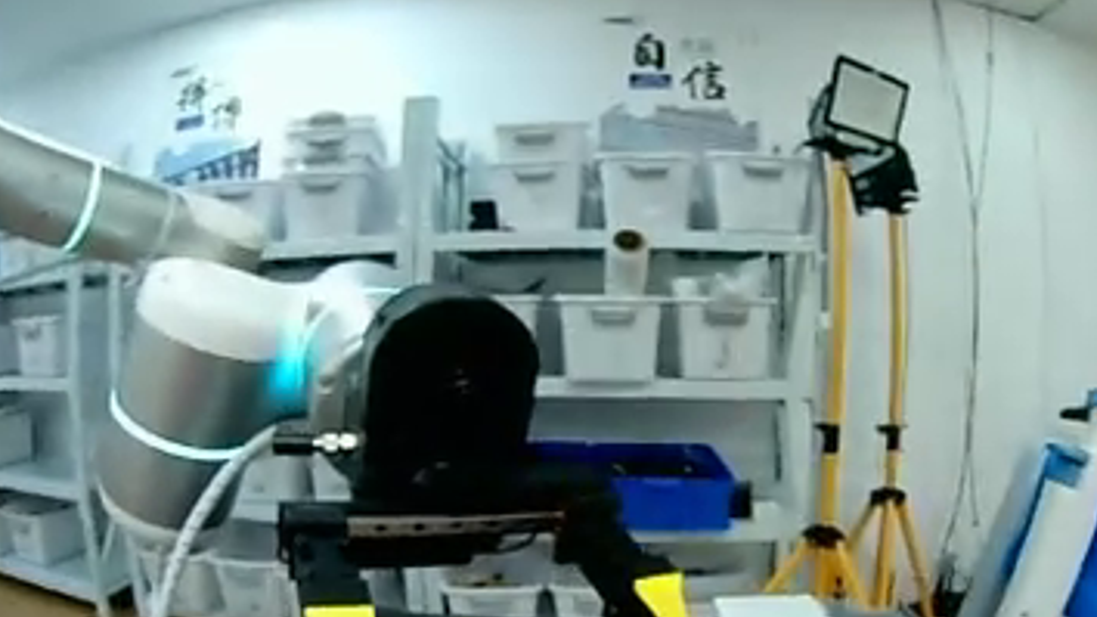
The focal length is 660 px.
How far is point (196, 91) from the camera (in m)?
2.38
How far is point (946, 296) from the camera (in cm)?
221.5
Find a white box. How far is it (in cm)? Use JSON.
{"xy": [605, 333], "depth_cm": 174.4}
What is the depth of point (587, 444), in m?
2.38
